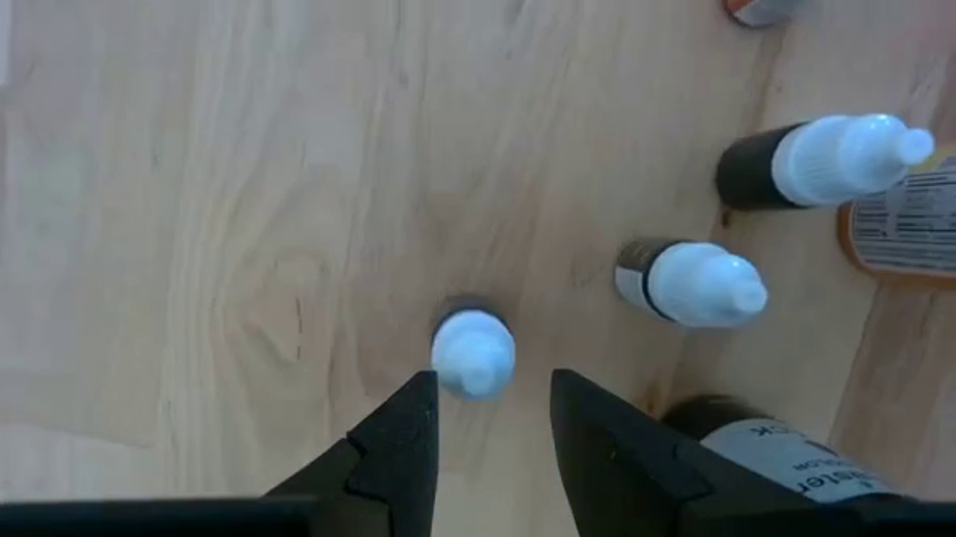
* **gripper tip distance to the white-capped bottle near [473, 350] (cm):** 0.9
